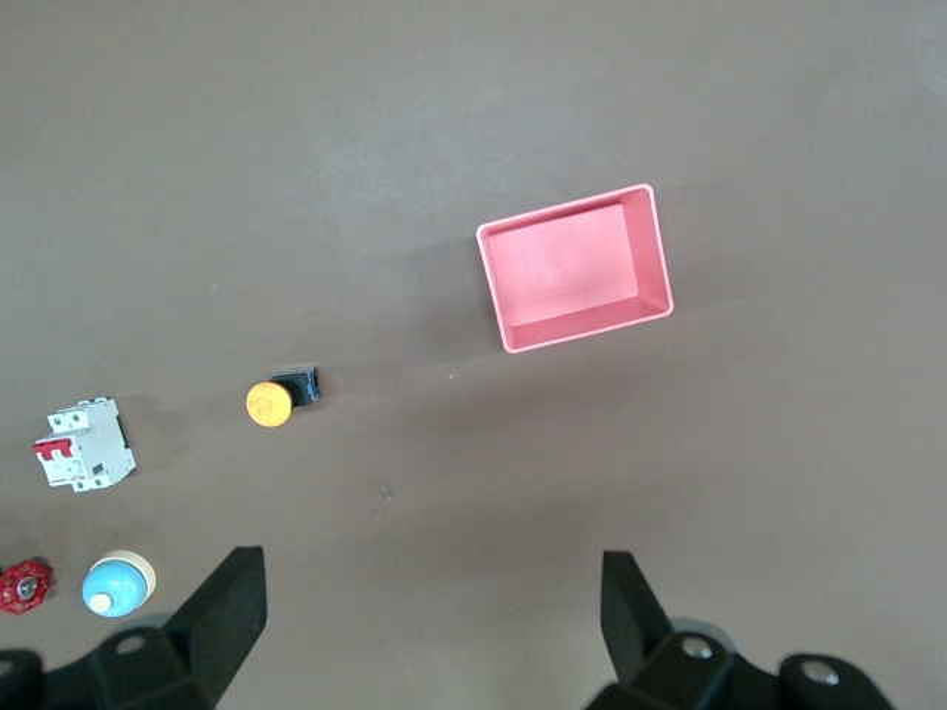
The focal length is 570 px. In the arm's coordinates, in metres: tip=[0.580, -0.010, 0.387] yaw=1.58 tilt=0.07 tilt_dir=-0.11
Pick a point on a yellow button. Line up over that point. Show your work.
Yellow button: pixel (268, 398)
Spot straight below the gripper: (465, 342)
Error right in the image ≈ -0.164 m
Error up in the image ≈ -0.032 m
Image right, in the arm's axes = (cos(yaw), sin(yaw)) = (cos(1.58), sin(1.58)) = (-0.009, 1.000)
Image up, in the arm's axes = (-sin(yaw), cos(yaw)) = (-1.000, -0.009)
Move = error right × image right + error up × image up = -0.164 × (-0.009, 1.000) + (-0.032) × (-1.000, -0.009) = (0.033, -0.164) m
Target = tip + move = (0.580, -0.010) + (0.033, -0.164) = (0.613, -0.174) m
Length of the move = √(0.033² + (-0.164)²) = 0.167 m
Lined up already (within 0.02 m)? 0.167 ≥ 0.02, so no
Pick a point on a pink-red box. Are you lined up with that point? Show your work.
Pink-red box: pixel (577, 269)
Spot straight below the gripper: (465, 342)
Error right in the image ≈ 0.106 m
Error up in the image ≈ 0.067 m
Image right, in the arm's axes = (cos(yaw), sin(yaw)) = (cos(1.58), sin(1.58)) = (-0.009, 1.000)
Image up, in the arm's axes = (-sin(yaw), cos(yaw)) = (-1.000, -0.009)
Move = error right × image right + error up × image up = 0.106 × (-0.009, 1.000) + 0.067 × (-1.000, -0.009) = (-0.068, 0.105) m
Target = tip + move = (0.580, -0.010) + (-0.068, 0.105) = (0.512, 0.095) m
Length of the move = √((-0.068)² + 0.105²) = 0.125 m
Lined up (within 0.02 m)? 0.125 ≥ 0.02, so no
